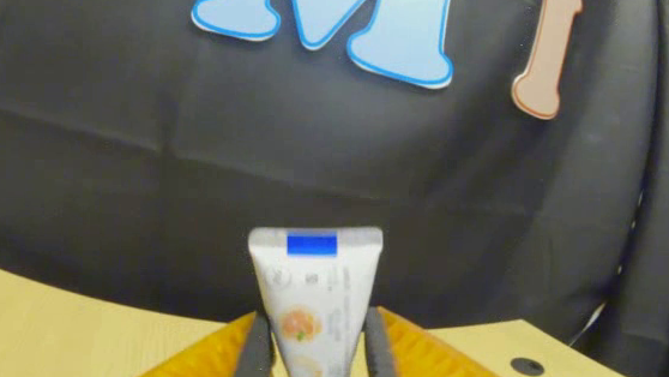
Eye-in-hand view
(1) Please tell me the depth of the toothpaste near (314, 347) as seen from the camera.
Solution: 4.7 inches
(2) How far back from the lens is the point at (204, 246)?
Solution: 21.7 inches
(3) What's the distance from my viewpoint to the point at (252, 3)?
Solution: 19.6 inches
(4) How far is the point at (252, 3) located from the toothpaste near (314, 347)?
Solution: 21.3 inches
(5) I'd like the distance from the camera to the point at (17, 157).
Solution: 16.7 inches
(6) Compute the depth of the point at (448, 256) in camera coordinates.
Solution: 27.6 inches
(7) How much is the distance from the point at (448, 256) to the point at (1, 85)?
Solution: 32.8 inches
